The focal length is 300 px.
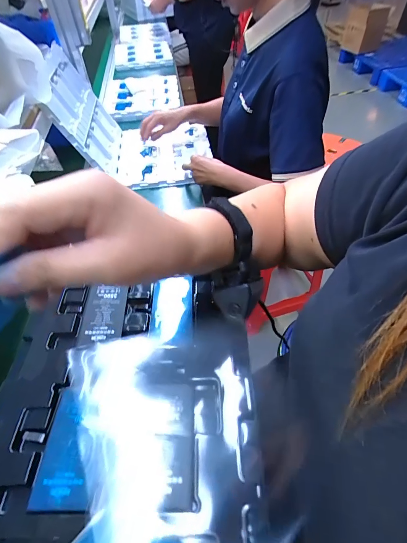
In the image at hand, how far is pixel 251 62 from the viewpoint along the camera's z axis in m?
0.664

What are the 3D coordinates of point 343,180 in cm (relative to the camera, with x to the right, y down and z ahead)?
(10.9, -7.1, 23.0)

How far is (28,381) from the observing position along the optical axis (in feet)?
0.873

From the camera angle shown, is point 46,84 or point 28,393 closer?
point 28,393

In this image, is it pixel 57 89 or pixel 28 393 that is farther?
pixel 57 89

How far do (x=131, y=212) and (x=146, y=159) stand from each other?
821mm

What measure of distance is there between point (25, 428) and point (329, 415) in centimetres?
23.4

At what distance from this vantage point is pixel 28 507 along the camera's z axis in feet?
0.688

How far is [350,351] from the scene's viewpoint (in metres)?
0.181

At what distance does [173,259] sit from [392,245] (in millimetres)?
133

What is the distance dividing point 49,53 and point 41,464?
0.961 metres

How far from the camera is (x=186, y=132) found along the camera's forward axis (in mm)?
1009

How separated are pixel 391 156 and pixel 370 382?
0.151m

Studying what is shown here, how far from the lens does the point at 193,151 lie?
0.824m

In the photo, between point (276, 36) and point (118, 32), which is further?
point (118, 32)

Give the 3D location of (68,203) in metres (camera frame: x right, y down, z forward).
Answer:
(-0.068, -0.034, 0.149)

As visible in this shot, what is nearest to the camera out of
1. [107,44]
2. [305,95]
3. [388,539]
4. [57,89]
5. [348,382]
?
[388,539]

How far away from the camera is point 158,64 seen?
1374 millimetres

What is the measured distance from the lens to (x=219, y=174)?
0.725 metres

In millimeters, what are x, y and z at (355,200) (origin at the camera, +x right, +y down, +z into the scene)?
(110, -52, 214)

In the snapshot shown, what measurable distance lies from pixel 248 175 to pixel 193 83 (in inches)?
68.61

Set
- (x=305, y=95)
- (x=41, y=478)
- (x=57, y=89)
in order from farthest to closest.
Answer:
1. (x=57, y=89)
2. (x=305, y=95)
3. (x=41, y=478)

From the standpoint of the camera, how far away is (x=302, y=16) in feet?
1.854
